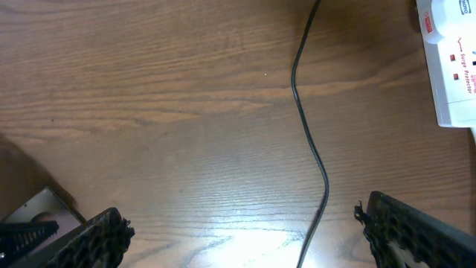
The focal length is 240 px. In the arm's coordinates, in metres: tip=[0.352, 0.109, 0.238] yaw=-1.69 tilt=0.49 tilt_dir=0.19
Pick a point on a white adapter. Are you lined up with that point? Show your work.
White adapter: pixel (447, 15)
Spot straight below the gripper: (265, 164)
Offset right in the image ≈ 0.192 m
Offset up in the image ≈ 0.165 m
Image right, in the arm's axes = (cos(yaw), sin(yaw)) = (cos(-1.69), sin(-1.69)) = (-0.119, -0.993)
Image up, in the arm's axes = (-sin(yaw), cos(yaw)) = (0.993, -0.119)
Move = offset right × image right + offset up × image up = 0.192 × (-0.119, -0.993) + 0.165 × (0.993, -0.119) = (0.141, -0.210) m
Goal = tip + move = (0.352, 0.109) + (0.141, -0.210) = (0.493, -0.101) m
Distance to move = √(0.141² + (-0.210)²) = 0.253 m
Lined up (within 0.02 m)? 0.253 ≥ 0.02, so no
